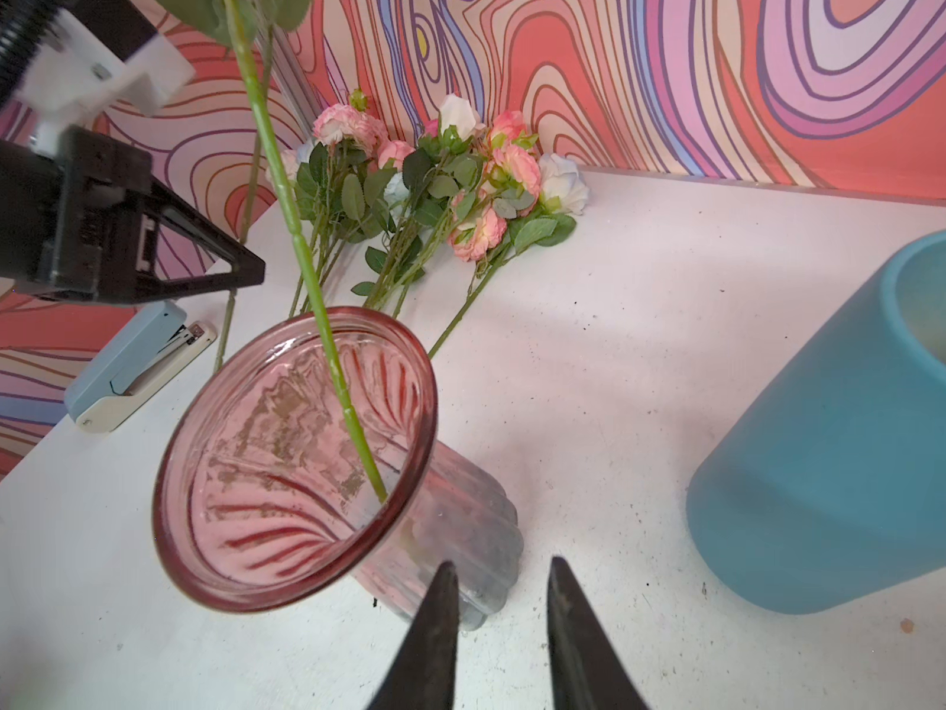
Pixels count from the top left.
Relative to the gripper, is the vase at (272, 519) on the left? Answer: yes
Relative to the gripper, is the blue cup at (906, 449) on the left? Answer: no
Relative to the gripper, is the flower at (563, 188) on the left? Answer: no
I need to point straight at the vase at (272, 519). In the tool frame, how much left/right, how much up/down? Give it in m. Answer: left 0.085 m, down 0.029 m
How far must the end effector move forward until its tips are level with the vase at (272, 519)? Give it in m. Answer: 0.044 m
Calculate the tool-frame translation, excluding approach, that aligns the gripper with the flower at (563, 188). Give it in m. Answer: right 0.071 m, up 0.042 m
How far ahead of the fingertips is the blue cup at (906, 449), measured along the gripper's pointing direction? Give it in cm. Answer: 3.1 cm
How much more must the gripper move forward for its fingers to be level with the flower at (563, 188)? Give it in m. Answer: 0.433 m
